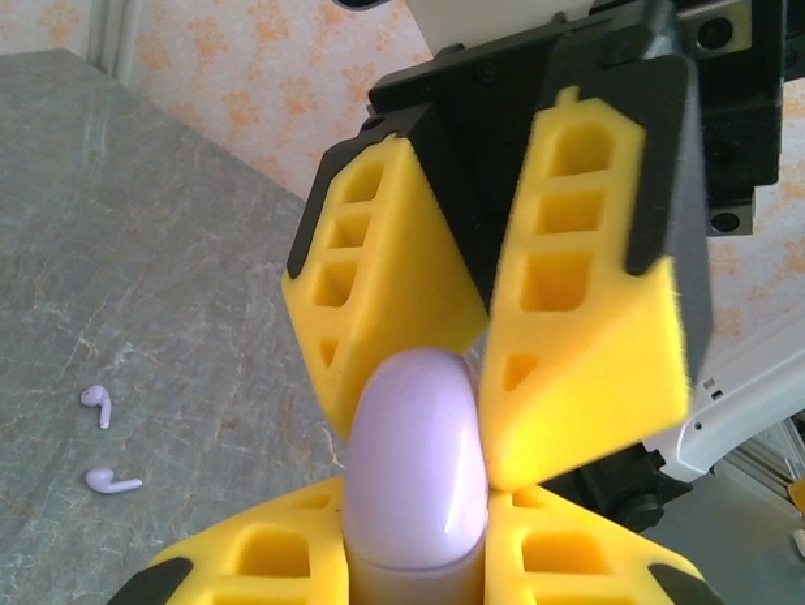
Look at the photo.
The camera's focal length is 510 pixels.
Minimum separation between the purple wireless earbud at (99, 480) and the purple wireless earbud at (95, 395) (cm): 3 cm
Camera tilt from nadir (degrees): 56°
